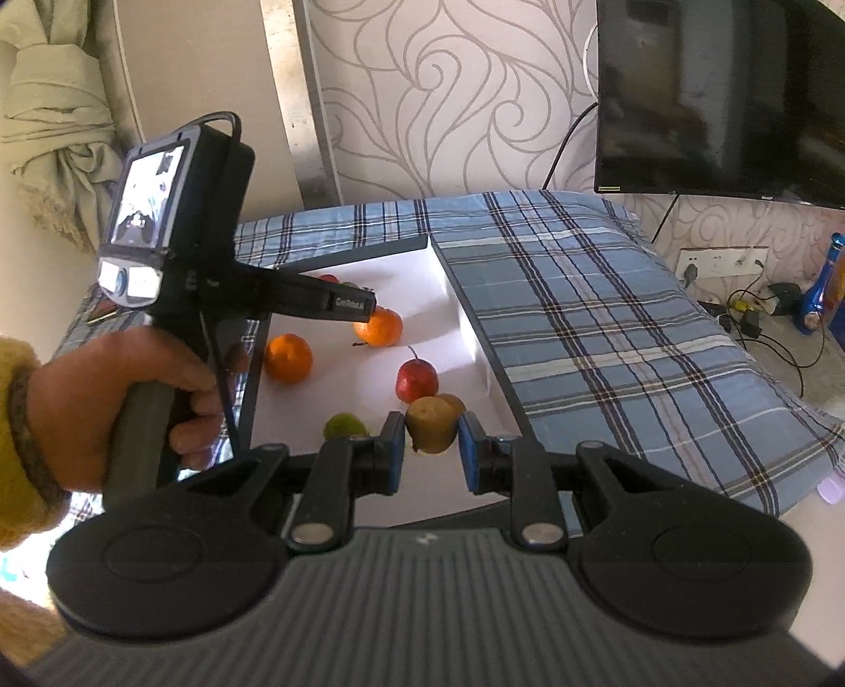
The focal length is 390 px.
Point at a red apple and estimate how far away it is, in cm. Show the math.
Location: (418, 375)
Opposite edges: (406, 402), (428, 362)
Size in pixels = √((428 − 406)² + (402 − 362)²) = 46 px
Real size ≈ 3.2 cm
Distance = focal length × real size ÷ size in pixels = 390 × 3.2 ÷ 46 = 27.1 cm
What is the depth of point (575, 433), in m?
0.243
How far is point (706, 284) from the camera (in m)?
0.834
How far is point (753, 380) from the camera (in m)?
0.246
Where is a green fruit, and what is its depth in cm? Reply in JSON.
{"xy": [344, 423], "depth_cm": 24.2}
